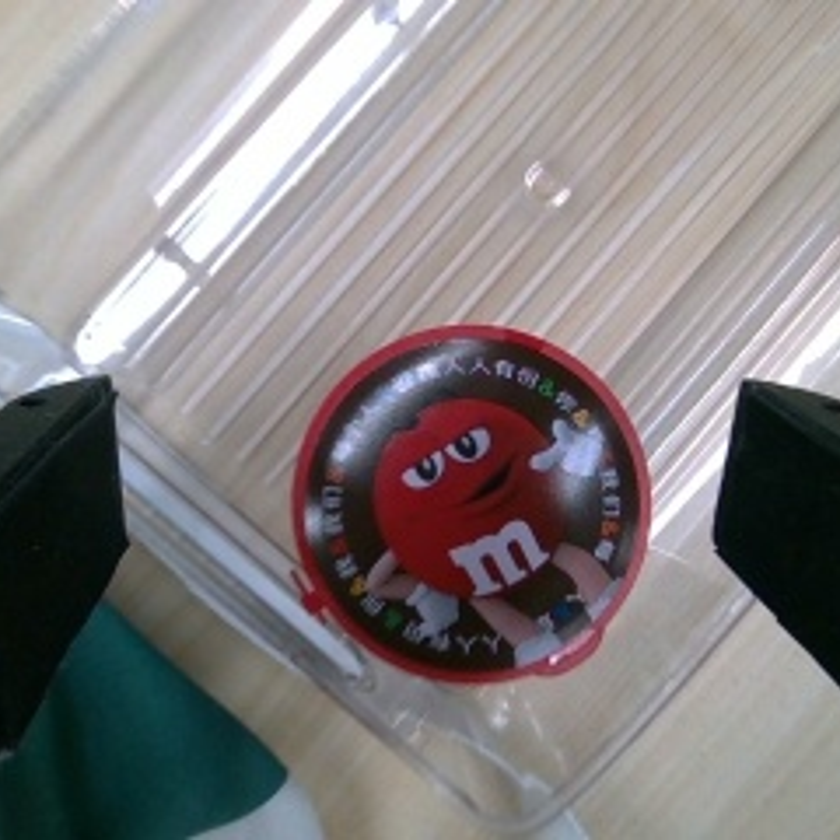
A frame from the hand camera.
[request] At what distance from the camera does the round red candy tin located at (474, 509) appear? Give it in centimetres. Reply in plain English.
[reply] Somewhere near 13.2 cm.
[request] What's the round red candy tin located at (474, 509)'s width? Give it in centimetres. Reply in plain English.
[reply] The round red candy tin located at (474, 509): about 6.1 cm.
